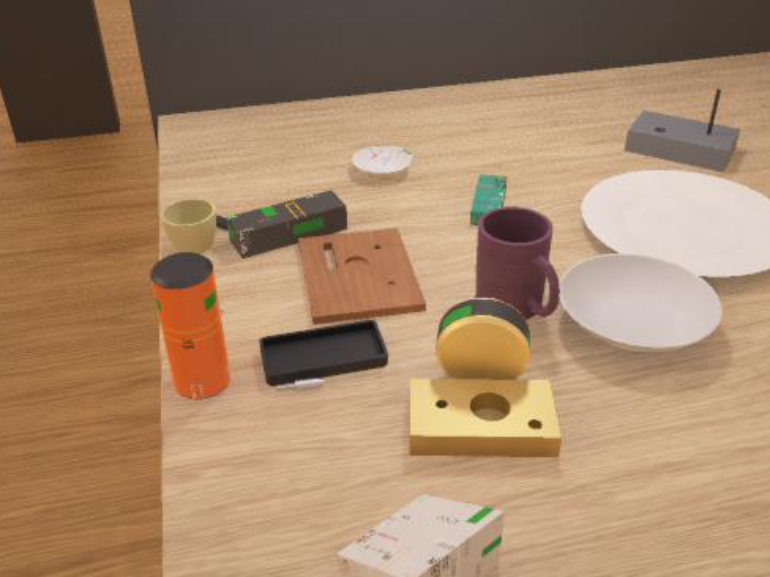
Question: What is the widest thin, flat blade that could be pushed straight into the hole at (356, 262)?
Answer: About 26 mm

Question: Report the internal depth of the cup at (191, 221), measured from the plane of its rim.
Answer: About 43 mm

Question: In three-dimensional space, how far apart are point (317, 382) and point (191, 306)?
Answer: About 143 mm

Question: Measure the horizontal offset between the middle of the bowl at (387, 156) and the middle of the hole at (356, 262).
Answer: About 238 mm

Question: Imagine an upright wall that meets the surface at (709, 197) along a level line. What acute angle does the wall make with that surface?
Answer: About 76 degrees

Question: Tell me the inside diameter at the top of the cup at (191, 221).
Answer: About 57 mm

